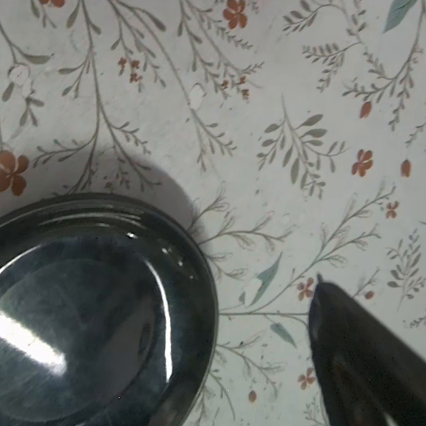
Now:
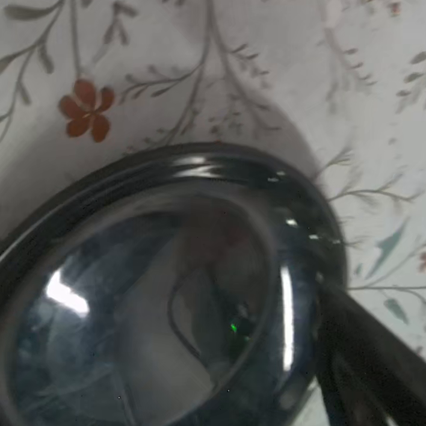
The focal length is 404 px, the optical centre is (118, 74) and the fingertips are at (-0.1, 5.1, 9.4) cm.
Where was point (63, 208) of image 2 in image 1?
out of view
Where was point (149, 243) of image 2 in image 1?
[53, 273]
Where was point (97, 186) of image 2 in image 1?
[12, 228]
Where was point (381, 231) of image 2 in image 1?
[259, 264]
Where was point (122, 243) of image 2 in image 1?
[31, 272]
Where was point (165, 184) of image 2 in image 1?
[64, 226]
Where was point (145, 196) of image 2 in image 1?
[49, 235]
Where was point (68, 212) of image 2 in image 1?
out of view
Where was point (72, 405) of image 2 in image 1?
[0, 407]
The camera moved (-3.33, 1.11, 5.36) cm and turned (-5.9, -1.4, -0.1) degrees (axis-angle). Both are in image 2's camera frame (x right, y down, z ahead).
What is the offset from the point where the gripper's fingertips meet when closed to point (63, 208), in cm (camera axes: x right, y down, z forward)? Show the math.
Same point in image 1: out of view, so can't triangulate
Depth by eye: about 11.6 cm
Right of the camera: about -1.6 cm
Down from the camera: about 3.6 cm
From the fingertips = (right, down, depth) - fingertips = (-1.6, 3.6, 11.6) - (-0.1, 5.1, 9.4) = (-1.5, -1.5, 2.2) cm
Between the fingers? no
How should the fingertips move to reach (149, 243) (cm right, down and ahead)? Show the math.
Same point in image 1: (53, 273)
Lens distortion: small
With the camera's turn undone = (53, 273) rotated by (5.9, 1.4, 0.1) degrees = (65, 223)
Disparity in x = 65 - 149 = -84 px
Pixels from centre = 65 - 118 = -53 px
Depth = (focal length * move right - pixels from centre * move ahead) / disparity = (404 * (-3.33) - (-53) * 5.36) / (-84) = (-1345.32 - (-284.08)) / (-84) = -1061.24 / (-84) = 12.6 cm
Right of the camera: about 1.0 cm
Down from the camera: about 5.0 cm
From the fingertips = (right, down, depth) - fingertips = (1.0, 5.0, 12.6) - (-0.1, 5.1, 9.4) = (1.1, -0.1, 3.2) cm
Between the fingers? no
